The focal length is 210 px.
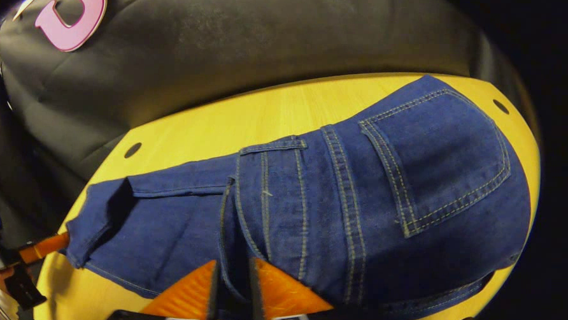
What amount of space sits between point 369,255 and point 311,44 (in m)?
0.364

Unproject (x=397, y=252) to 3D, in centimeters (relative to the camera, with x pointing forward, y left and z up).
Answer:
(11.0, -8.2, -6.6)

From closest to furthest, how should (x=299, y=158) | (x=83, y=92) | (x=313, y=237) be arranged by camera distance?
(x=313, y=237), (x=299, y=158), (x=83, y=92)

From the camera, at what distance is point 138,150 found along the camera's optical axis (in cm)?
32.2

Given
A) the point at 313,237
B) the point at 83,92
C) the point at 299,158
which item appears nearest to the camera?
the point at 313,237

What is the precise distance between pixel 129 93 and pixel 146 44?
14.1cm

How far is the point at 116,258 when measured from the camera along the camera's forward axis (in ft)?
0.452

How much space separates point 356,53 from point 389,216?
13.52 inches

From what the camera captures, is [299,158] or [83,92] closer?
[299,158]

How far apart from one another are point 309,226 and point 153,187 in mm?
188

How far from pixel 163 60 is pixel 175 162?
24.3 centimetres

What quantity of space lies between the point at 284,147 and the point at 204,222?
4.41 inches

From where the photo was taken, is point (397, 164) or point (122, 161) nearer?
point (397, 164)

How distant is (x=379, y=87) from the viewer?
31.1 cm

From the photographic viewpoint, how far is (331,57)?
33.6 centimetres

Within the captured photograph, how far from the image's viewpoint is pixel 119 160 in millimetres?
318

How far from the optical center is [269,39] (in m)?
0.303

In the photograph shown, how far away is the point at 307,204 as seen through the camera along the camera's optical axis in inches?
6.01

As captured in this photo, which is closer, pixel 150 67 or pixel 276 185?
pixel 276 185

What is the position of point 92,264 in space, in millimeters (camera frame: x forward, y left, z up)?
(128, 222, -143)

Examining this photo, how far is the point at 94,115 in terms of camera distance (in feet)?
1.140

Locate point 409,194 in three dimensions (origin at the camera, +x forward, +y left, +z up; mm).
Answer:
(135, -100, -26)

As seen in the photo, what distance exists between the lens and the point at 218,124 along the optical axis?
1.022 ft
